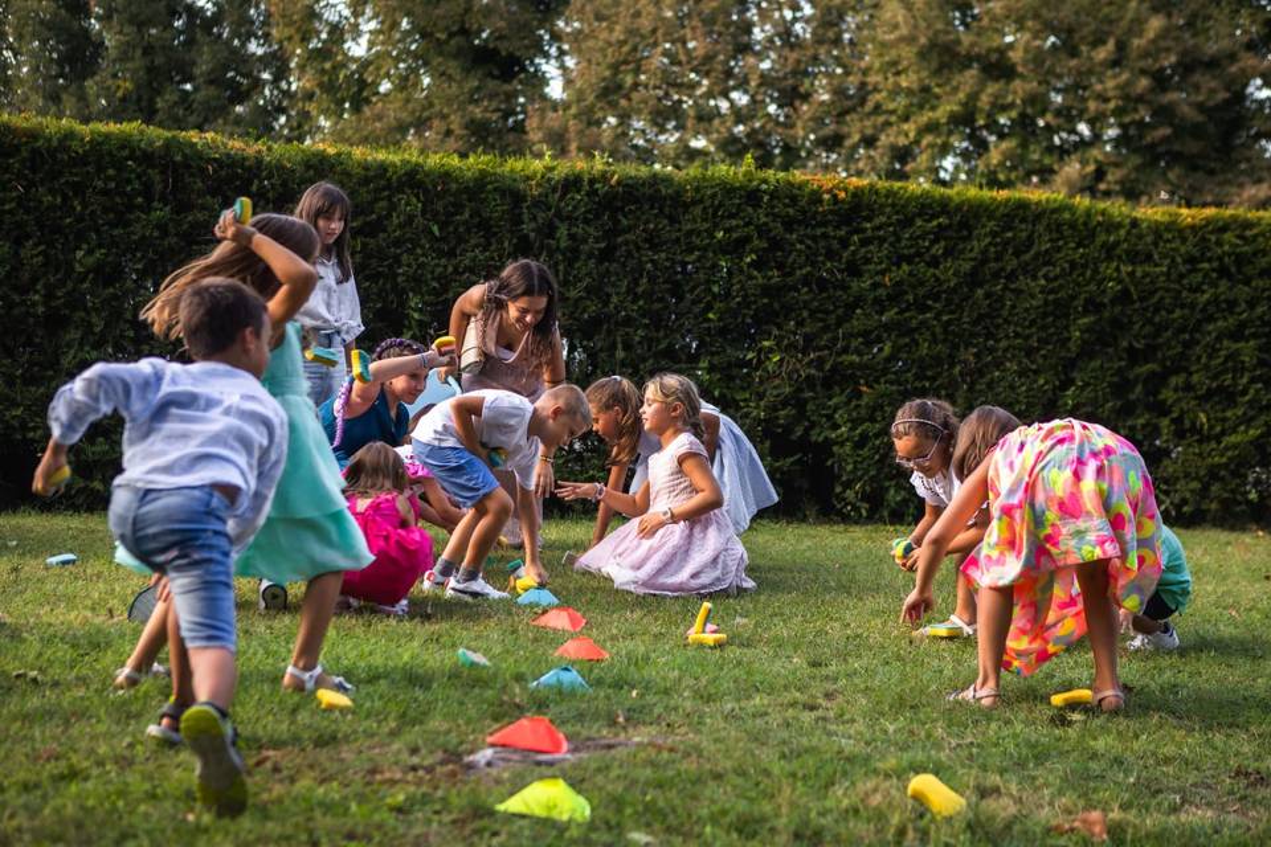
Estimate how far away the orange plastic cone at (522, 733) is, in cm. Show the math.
Endpoints: (487, 737), (569, 749)
True size ≈ 23.4 cm
Size in pixels = √((569 − 487)² + (749 − 737)²) = 83 px
Focal length ≈ 1380 px
Distance = focal length × true size / size in pixels = 1380 × 23.4 / 83 = 389.1 cm
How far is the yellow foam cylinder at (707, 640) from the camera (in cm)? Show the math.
Endpoints: (686, 639), (727, 639)
True size ≈ 17.3 cm
Size in pixels = 727 − 686 = 41 px
Distance = focal length × true size / size in pixels = 1380 × 17.3 / 41 = 582.3 cm
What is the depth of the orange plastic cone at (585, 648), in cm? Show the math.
Endpoints: (555, 652), (609, 654)
True size ≈ 21.0 cm
Size in pixels = √((609 − 555)² + (654 − 652)²) = 54 px
Distance = focal length × true size / size in pixels = 1380 × 21.0 / 54 = 536.7 cm
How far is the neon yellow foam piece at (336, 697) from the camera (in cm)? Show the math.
Endpoints: (316, 702), (353, 702)
True size ≈ 11.2 cm
Size in pixels = 353 − 316 = 37 px
Distance = focal length × true size / size in pixels = 1380 × 11.2 / 37 = 417.7 cm
